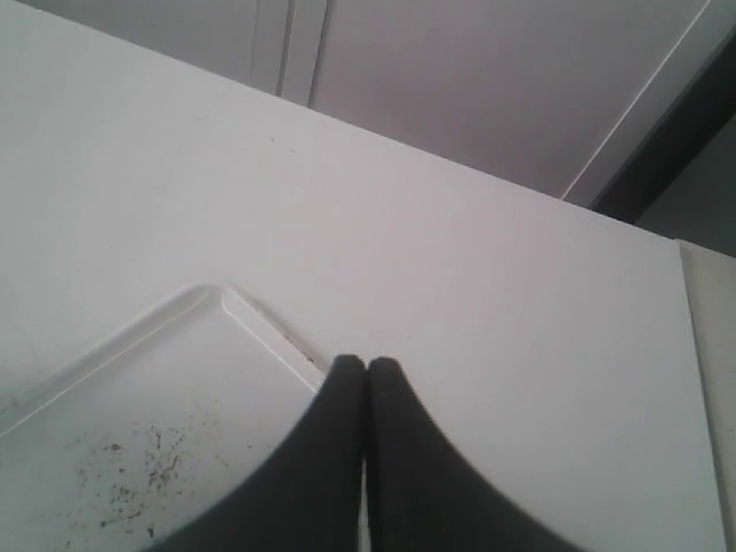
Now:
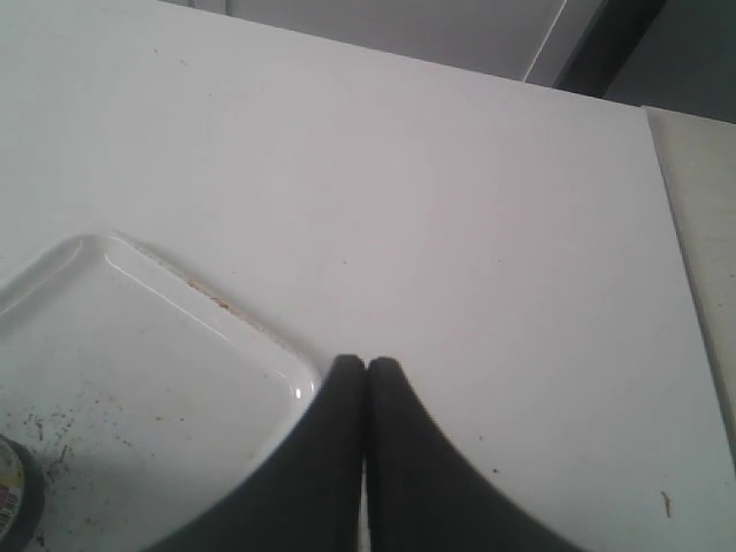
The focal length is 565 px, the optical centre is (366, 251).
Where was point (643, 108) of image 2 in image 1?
[676, 242]
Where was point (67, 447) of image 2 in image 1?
[177, 458]
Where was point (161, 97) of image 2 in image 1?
[274, 179]
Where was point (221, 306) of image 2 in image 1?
[308, 359]
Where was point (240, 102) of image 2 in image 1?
[336, 192]
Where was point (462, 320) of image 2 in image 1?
[506, 405]
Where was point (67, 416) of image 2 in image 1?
[180, 432]
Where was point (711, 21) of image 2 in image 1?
out of view
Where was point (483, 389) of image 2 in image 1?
[519, 468]
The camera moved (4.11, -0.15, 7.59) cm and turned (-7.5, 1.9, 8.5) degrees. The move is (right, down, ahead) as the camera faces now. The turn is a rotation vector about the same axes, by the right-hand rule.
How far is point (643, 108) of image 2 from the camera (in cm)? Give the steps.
In image 1: (676, 242)
Lens distortion: small
Corrected for the turn = (676, 242) rotated by (7.5, -1.9, -8.5) degrees = (647, 124)
Disparity in y = 124 - 108 = 16 px
Pixels from centre = 124 - 251 = -127 px
Depth = (focal length · move down - pixels from centre · move ahead) / disparity = (565 · (-0.15) - (-127) · 7.59) / 16 = (-84.75 - (-963.93)) / 16 = 879.18 / 16 = 54.9 cm
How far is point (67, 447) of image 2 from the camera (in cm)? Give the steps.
In image 1: (177, 458)
Lens distortion: small
Corrected for the turn = (177, 458) rotated by (7.5, -1.9, -8.5) degrees = (191, 405)
Disparity in x = 191 - 67 = 124 px
Pixels from centre = 191 - 366 = -175 px
Depth = (focal length · move right - pixels from centre · move ahead) / disparity = (565 · 4.11 - (-175) · 7.59) / 124 = (2322.15 - (-1328.25)) / 124 = 3650.4 / 124 = 29.4 cm
